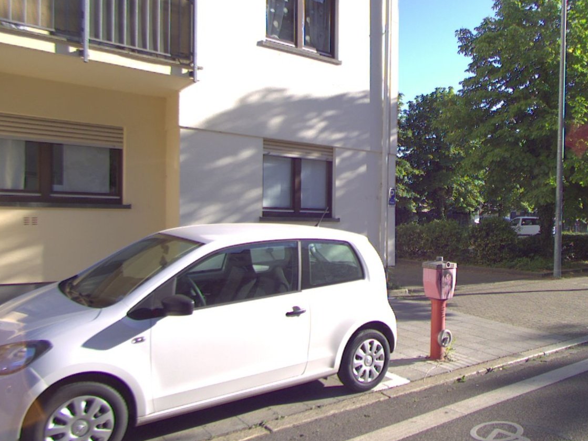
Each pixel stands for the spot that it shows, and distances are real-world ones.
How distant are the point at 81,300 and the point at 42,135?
4.41m

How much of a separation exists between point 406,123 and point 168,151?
33.4 meters

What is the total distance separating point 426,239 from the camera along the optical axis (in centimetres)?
1677

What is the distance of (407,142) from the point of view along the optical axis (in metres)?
36.7

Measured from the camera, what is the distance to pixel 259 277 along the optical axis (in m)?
4.86

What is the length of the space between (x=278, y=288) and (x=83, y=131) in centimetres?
463

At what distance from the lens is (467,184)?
1499 inches

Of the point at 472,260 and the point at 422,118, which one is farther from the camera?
the point at 422,118

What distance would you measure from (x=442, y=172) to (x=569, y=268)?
24.4 meters

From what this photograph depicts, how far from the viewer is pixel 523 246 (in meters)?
15.6

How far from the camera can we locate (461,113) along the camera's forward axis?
49.5ft

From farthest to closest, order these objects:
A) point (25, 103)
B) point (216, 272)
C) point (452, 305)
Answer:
1. point (452, 305)
2. point (25, 103)
3. point (216, 272)

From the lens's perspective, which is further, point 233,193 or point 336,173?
point 336,173

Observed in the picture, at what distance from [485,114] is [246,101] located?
9.97 metres

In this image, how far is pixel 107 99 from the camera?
7.86 m

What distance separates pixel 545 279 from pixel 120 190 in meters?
9.77

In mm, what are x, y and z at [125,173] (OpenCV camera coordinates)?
(-2431, -663, 8008)

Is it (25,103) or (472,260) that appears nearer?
(25,103)

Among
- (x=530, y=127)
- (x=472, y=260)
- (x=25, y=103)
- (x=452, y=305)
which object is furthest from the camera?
(x=472, y=260)

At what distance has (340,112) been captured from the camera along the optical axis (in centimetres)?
935

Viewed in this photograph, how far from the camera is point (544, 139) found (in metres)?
15.5

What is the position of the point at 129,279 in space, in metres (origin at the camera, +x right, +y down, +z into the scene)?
(-1.18, 0.42, 3.97)

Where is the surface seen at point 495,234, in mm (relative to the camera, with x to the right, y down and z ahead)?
(5969, 412, 14868)
